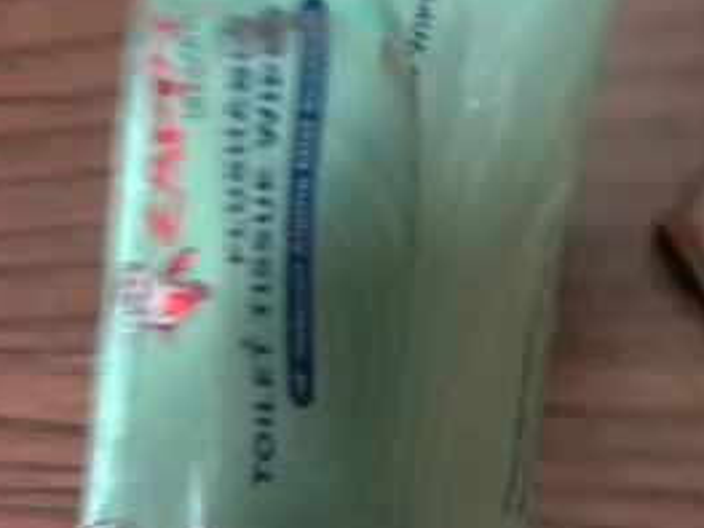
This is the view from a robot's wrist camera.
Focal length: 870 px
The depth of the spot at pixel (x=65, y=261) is 15.4 cm.
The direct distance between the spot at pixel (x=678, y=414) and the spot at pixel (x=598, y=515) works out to 2.2 cm.
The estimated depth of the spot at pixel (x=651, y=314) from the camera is 14.3 cm.
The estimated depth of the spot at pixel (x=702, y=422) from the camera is 14.2 cm.
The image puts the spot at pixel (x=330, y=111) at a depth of 12.2 cm.
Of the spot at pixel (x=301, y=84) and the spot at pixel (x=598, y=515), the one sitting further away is the spot at pixel (x=598, y=515).
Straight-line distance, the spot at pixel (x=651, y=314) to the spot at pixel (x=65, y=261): 10.1 cm.
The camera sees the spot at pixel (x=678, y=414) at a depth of 14.2 cm.
